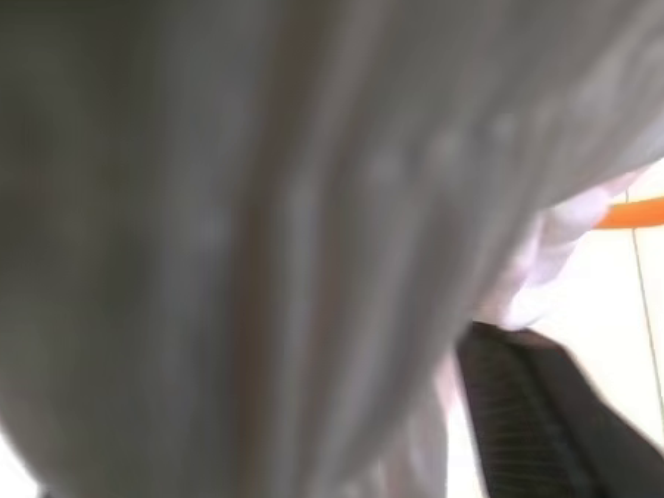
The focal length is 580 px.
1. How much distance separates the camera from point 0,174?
Approx. 0.067m
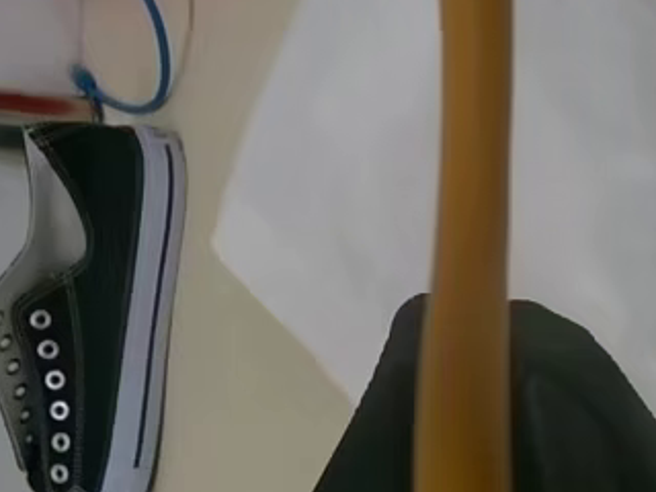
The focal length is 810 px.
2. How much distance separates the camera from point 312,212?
Approx. 0.327m
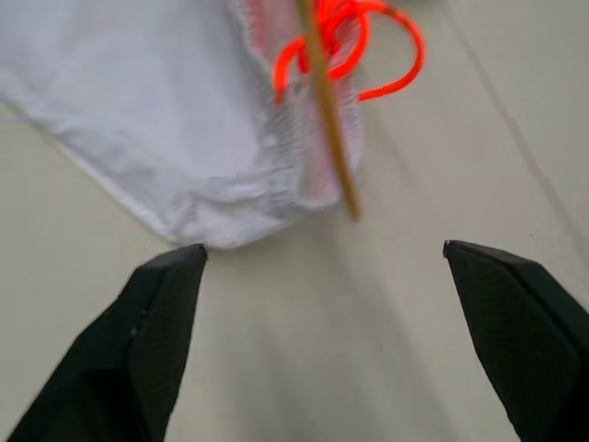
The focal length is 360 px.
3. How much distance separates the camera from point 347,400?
Approx. 0.187m
